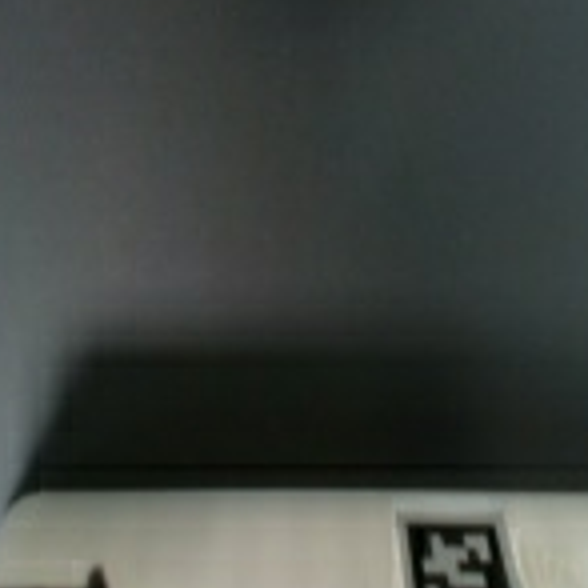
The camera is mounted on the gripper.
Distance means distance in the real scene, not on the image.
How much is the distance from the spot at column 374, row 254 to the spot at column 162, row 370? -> 48 mm.
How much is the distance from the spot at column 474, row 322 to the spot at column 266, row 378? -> 46 mm.
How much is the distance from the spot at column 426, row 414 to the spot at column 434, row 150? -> 34 mm.
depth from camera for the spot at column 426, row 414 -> 141 mm.
